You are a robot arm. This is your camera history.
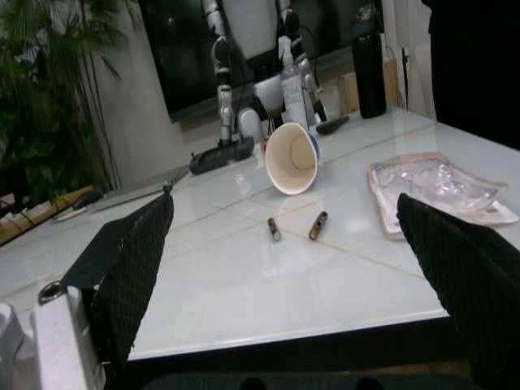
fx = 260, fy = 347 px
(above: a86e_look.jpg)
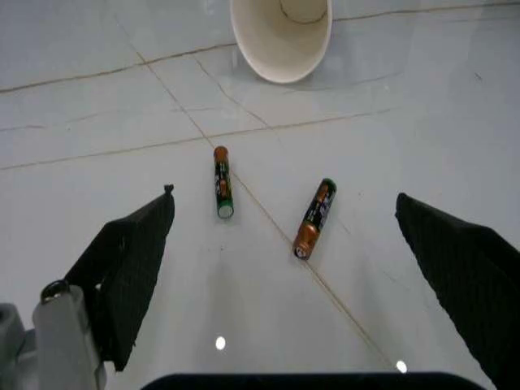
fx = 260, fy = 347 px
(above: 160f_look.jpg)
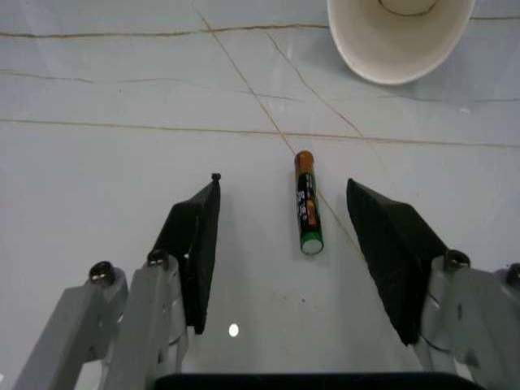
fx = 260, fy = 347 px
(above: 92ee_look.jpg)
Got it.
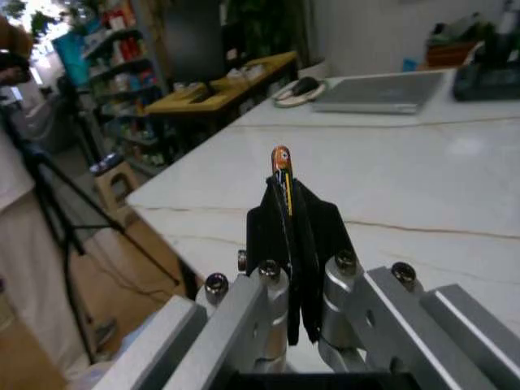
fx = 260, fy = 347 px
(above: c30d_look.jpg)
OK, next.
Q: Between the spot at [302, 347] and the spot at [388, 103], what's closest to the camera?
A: spot at [302, 347]
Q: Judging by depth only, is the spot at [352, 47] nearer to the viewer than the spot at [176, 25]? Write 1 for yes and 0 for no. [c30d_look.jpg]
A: 0
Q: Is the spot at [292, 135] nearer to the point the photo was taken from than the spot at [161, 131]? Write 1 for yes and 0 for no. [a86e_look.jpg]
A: 1
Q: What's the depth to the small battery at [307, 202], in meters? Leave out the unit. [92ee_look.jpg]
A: 0.12
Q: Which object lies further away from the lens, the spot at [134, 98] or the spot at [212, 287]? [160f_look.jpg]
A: spot at [134, 98]
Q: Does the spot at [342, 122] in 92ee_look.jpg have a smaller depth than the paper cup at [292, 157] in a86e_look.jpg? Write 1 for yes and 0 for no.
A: 1
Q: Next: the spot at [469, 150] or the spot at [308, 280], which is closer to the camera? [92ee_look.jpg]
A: spot at [308, 280]
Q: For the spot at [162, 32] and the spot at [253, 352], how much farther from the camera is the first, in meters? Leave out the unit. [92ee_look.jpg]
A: 0.14
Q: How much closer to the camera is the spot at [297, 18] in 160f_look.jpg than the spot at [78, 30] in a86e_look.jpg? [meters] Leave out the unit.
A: 2.10
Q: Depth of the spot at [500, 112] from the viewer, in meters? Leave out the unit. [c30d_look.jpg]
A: 0.51
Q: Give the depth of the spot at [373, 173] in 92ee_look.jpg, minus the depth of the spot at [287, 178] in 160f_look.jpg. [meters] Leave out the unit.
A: -0.03
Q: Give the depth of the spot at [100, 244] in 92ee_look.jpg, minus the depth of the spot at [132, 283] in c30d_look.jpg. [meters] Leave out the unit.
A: -1.82
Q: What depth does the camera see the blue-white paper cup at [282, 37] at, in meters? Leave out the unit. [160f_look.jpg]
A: 0.28
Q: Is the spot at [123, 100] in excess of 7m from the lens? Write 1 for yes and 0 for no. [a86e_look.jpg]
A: 0
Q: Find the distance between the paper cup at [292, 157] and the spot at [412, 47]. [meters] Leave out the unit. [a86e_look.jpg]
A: 1.77
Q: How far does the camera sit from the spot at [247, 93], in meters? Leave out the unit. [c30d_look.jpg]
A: 1.63
